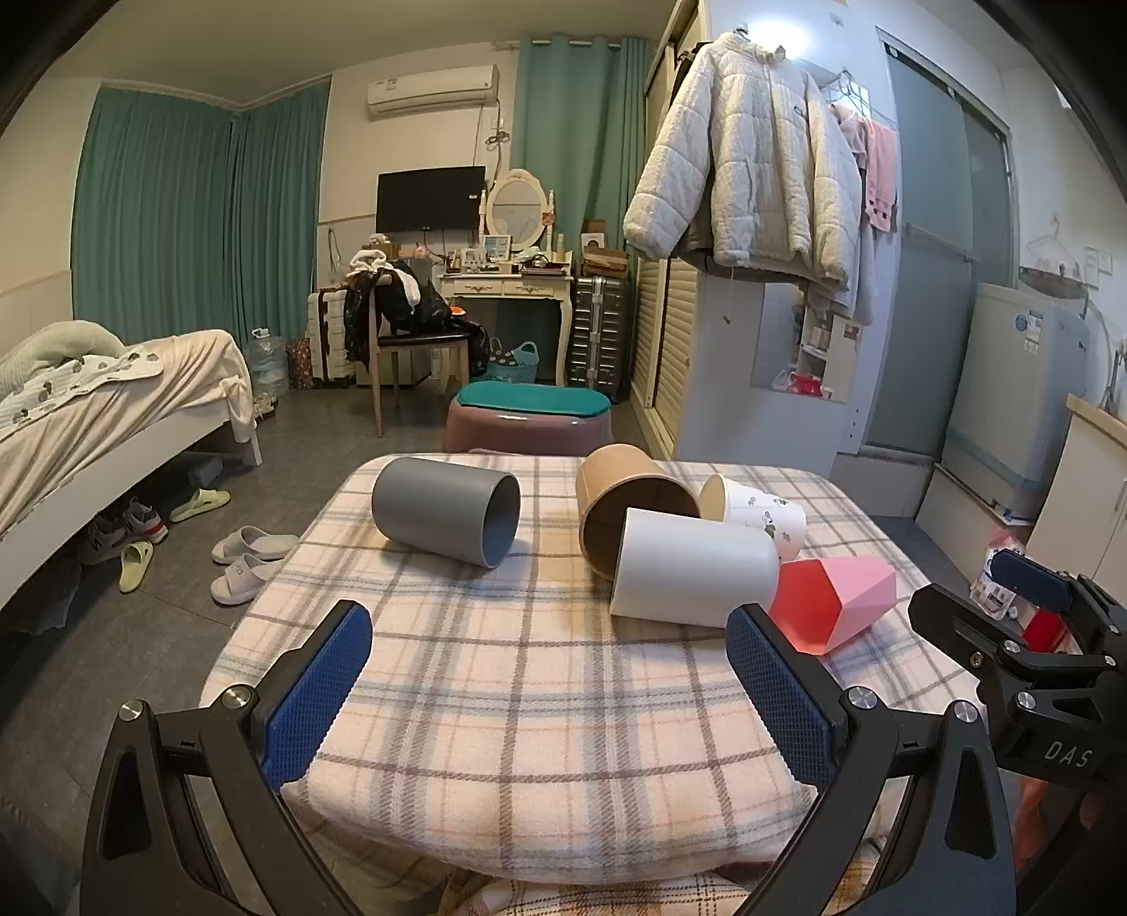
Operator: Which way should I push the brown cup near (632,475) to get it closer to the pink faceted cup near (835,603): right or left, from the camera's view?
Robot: right
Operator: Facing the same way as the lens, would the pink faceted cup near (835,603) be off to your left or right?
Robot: right
